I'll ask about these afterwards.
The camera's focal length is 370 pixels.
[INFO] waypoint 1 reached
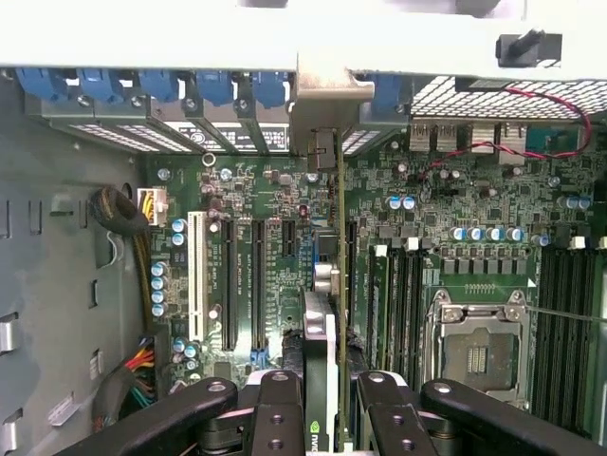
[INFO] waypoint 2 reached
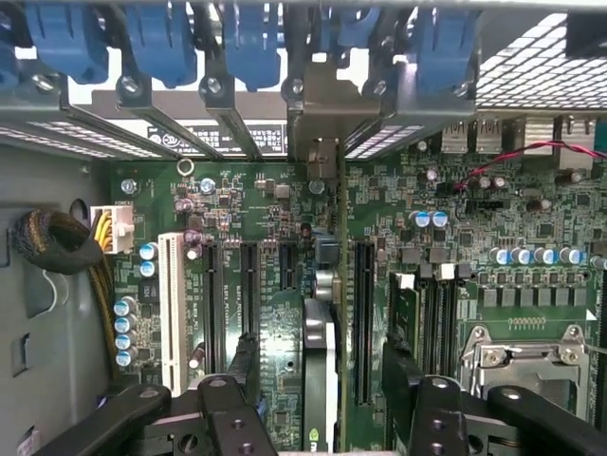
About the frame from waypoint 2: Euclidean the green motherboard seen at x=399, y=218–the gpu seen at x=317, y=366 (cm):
10
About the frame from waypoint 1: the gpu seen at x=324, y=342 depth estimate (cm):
13
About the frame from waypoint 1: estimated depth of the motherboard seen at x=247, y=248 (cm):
26
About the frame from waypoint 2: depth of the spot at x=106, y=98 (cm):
10
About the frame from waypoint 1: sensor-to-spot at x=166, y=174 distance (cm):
25
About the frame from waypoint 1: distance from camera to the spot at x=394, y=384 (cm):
11
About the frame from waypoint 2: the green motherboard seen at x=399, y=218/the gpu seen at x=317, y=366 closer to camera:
gpu
